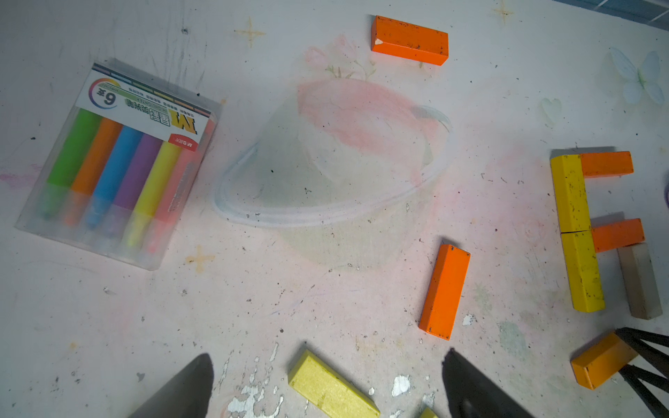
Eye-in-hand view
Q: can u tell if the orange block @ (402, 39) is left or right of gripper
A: Right
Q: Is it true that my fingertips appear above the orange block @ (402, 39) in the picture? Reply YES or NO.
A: NO
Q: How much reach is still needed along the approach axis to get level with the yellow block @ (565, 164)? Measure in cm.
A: 22.3 centimetres
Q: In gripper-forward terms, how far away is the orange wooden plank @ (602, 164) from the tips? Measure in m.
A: 0.234 metres
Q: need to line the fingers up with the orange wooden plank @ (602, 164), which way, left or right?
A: Right
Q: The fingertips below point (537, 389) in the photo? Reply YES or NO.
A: NO
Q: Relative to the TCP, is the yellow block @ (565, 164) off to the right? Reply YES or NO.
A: YES
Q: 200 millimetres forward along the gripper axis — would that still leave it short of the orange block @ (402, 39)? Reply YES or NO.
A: YES
